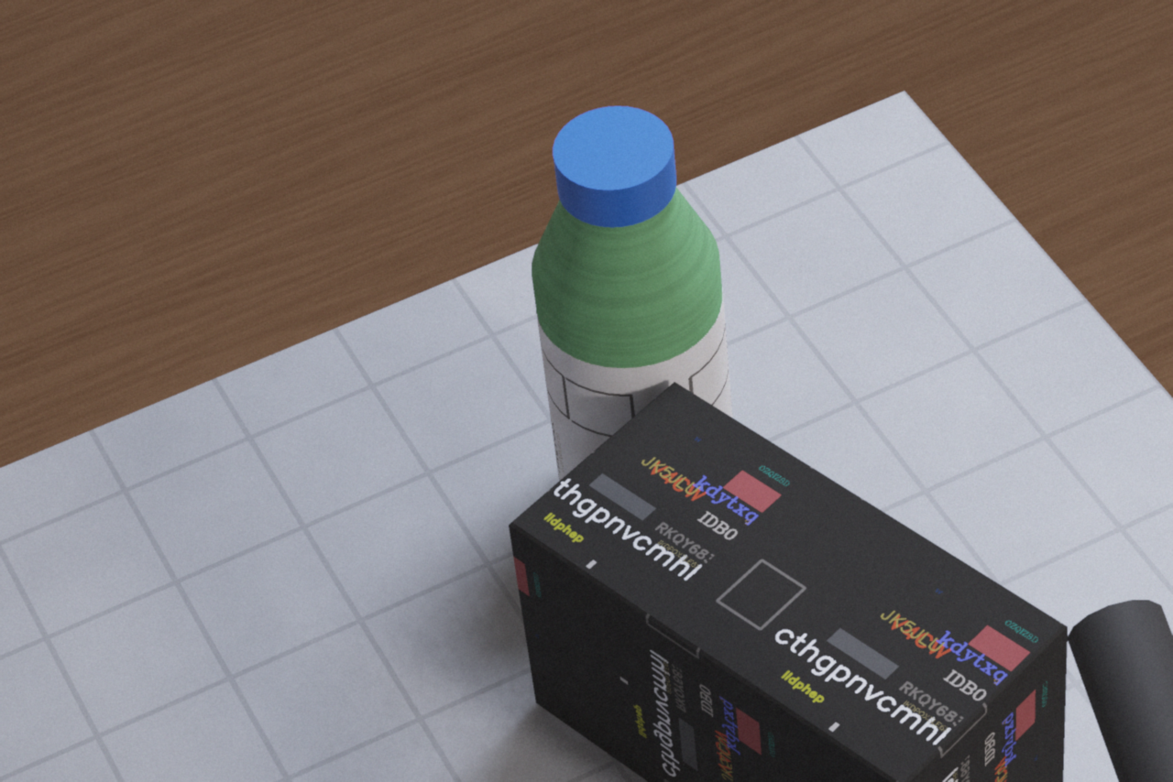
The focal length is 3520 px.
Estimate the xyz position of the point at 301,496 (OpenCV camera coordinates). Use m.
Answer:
(-0.080, 0.030, 0.986)

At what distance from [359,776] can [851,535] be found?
5.94 inches

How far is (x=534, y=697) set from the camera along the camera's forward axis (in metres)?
0.93

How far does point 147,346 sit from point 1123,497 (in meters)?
1.07

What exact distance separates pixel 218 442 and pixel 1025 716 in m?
0.27

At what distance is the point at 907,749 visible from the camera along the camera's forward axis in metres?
0.82

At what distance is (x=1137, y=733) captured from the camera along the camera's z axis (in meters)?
0.74

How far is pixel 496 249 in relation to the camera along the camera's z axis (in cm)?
198.5

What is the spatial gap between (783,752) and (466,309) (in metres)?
0.23

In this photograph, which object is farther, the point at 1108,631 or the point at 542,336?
the point at 542,336

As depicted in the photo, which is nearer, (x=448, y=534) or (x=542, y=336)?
(x=542, y=336)

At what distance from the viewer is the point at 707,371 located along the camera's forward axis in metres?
0.91

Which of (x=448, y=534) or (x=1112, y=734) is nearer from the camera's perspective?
(x=1112, y=734)

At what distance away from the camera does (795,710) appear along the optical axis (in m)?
0.83

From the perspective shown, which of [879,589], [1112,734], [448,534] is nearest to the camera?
[1112,734]

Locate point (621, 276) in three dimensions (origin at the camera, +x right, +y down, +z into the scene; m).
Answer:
(0.009, -0.029, 0.883)

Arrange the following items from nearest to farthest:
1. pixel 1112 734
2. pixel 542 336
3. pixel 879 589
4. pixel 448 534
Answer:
1. pixel 1112 734
2. pixel 879 589
3. pixel 542 336
4. pixel 448 534

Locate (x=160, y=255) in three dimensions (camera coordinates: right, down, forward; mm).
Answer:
(-242, -77, 2005)

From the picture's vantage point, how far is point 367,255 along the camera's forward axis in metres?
1.99

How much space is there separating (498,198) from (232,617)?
3.508 feet

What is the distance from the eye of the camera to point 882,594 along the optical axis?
85.0 cm

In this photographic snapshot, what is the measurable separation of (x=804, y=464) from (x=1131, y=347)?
3.426 ft

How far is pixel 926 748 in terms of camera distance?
818 millimetres
